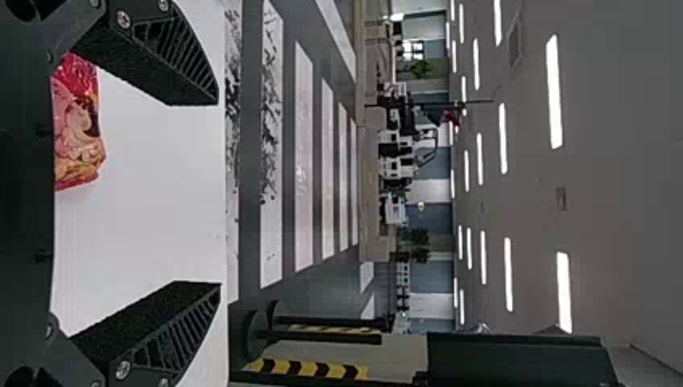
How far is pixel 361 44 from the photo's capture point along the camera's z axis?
22.160 feet

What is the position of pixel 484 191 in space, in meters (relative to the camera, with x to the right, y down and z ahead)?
(3.165, -0.021, 8.069)

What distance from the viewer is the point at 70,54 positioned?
0.34 m

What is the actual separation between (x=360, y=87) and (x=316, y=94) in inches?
112.00

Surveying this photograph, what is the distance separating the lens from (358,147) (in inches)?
268.15

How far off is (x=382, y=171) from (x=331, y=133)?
186.79 inches

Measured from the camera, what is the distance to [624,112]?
265.6cm

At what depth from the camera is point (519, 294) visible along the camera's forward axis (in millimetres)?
5412

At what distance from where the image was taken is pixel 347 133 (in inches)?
227.87

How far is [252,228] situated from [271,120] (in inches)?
35.79

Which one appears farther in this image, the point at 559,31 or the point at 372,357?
the point at 559,31

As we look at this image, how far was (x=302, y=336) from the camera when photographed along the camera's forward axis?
2.31 meters

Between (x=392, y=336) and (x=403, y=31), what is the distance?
1329.1cm

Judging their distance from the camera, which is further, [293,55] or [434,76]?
[434,76]

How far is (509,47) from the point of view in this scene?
5570 millimetres

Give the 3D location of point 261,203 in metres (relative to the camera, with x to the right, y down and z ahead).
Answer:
(-0.634, 0.089, 2.605)

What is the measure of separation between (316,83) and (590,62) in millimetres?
2728

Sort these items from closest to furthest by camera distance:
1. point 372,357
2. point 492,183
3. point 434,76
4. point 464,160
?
1. point 372,357
2. point 492,183
3. point 464,160
4. point 434,76

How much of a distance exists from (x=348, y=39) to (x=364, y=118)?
1.47 metres

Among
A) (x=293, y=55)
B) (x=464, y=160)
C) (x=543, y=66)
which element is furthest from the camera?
(x=464, y=160)

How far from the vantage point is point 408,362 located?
245.2cm

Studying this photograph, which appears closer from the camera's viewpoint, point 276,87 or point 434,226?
point 276,87

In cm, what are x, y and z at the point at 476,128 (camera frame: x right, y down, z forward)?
(331.4, -164.0, 897.4)
